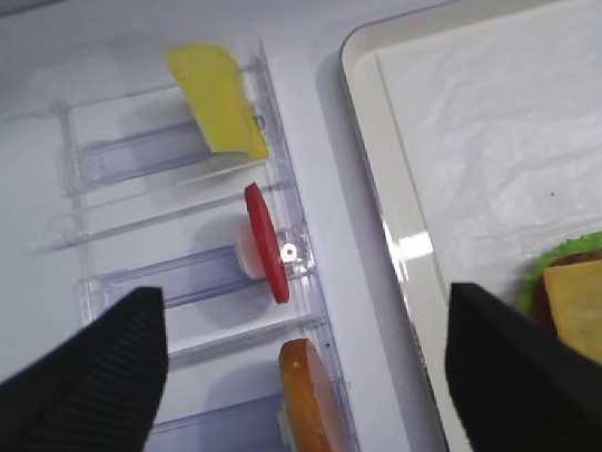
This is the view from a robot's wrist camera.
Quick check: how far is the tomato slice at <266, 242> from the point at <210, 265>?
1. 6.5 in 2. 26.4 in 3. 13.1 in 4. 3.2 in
4
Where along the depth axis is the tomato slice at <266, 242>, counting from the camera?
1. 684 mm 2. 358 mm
2
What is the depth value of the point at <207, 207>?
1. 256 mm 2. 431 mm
2
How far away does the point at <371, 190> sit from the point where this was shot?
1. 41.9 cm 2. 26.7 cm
1
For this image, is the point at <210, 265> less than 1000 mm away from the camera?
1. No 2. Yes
2
